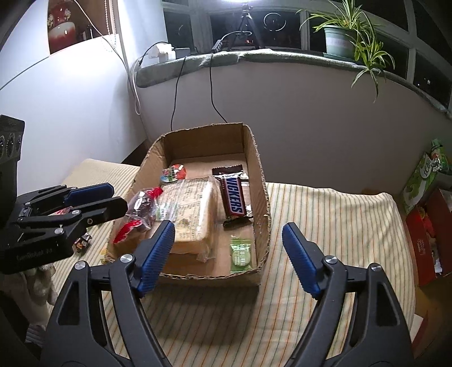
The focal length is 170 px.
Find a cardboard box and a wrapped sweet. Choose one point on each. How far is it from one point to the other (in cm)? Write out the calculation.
Cardboard box: at (261, 197), depth ≈ 19.3 cm
Wrapped sweet: at (240, 254), depth ≈ 18.0 cm
Difference in the image plane ≈ 6.7 cm
Depth difference = 19.3 - 18.0 = 1.3 cm
Distance = √(difference in the image plane² + depth difference²) = √(6.7² + 1.3²) = 6.8 cm
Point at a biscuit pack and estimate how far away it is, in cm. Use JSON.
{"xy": [195, 209], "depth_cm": 19.5}
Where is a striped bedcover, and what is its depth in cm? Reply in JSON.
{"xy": [324, 225], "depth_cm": 20.2}
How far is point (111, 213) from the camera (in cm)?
12.1
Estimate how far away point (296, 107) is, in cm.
44.6
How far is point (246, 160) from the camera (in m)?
0.311
